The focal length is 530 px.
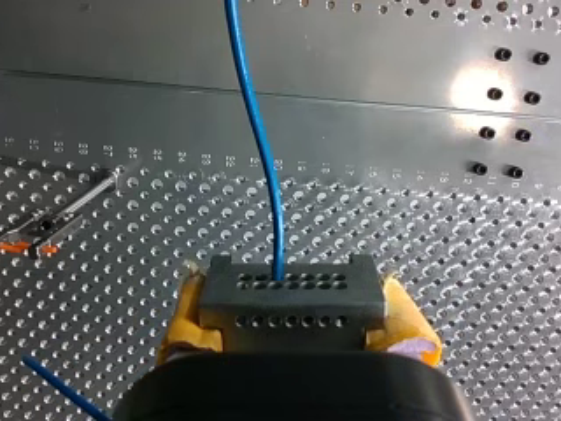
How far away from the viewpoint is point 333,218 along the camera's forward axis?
1.488 feet

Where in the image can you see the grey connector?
(295,285)

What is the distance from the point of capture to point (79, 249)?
46.1 cm

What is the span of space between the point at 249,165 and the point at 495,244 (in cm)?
22.5

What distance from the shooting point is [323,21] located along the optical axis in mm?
408

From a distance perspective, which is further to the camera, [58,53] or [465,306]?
[465,306]

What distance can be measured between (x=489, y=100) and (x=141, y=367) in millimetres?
386

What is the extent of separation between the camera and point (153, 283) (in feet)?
1.542

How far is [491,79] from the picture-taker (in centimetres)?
42.1

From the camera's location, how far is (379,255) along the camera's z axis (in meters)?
0.464

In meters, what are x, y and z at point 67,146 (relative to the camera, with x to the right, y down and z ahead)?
(-0.174, -0.052, 0.435)

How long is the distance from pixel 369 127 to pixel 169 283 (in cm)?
22.2

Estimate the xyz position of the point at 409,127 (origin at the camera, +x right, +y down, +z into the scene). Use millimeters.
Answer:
(105, -68, 431)

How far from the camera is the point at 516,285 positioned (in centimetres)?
47.2

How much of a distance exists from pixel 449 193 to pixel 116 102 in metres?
0.284

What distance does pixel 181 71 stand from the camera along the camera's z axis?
0.418 meters

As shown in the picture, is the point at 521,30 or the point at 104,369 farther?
the point at 104,369
